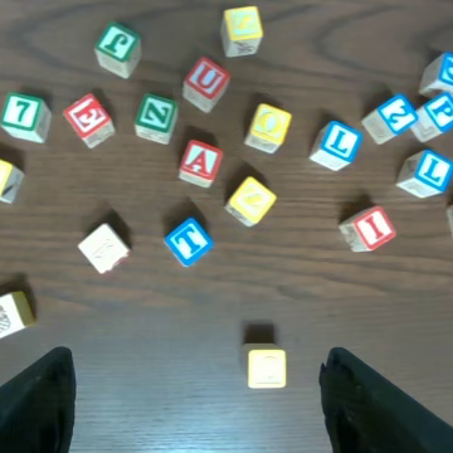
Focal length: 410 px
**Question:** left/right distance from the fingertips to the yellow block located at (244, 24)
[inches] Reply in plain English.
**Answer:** The lateral shift required before the jaws line up with the yellow block located at (244, 24) is 1.7 inches to the right.

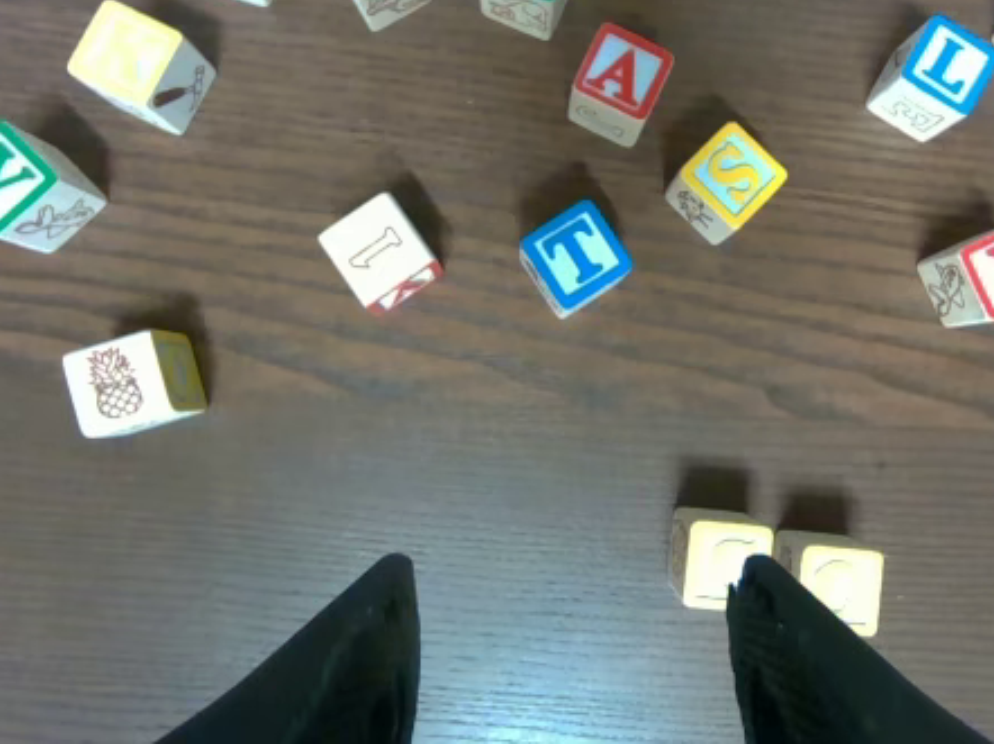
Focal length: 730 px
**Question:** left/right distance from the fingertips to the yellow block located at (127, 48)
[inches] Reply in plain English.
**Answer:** The lateral shift required before the jaws line up with the yellow block located at (127, 48) is 6.1 inches to the left.

